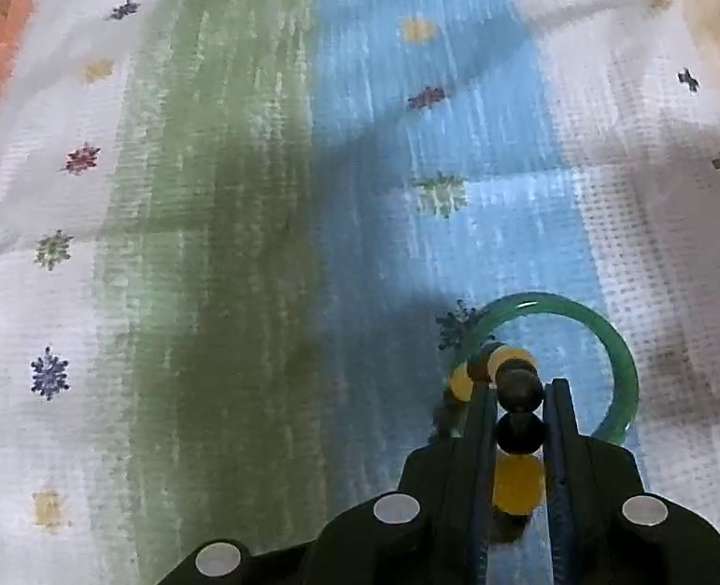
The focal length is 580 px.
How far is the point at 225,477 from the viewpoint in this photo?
0.688 feet

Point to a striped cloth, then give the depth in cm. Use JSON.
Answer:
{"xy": [182, 206], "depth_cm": 25.9}

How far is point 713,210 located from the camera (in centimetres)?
22.5

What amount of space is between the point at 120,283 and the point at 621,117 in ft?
0.818

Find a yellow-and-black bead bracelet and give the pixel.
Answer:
(515, 435)

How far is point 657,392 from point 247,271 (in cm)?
17.6

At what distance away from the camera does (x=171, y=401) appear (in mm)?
223

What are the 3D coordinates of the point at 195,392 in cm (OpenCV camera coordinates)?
(-6.8, 4.0, 22.4)

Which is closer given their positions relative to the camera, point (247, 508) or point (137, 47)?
point (247, 508)

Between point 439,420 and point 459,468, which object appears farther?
point 439,420

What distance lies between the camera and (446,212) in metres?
0.241

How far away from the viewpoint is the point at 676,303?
213 millimetres

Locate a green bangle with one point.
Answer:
(602, 356)

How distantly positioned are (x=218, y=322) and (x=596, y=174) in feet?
0.584

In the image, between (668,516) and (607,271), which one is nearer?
(668,516)

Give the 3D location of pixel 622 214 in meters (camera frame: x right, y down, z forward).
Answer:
(0.114, -0.034, 0.231)

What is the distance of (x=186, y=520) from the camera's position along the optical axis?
20.3 cm

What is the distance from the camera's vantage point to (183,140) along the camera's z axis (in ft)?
0.900

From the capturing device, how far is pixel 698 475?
18.6 centimetres
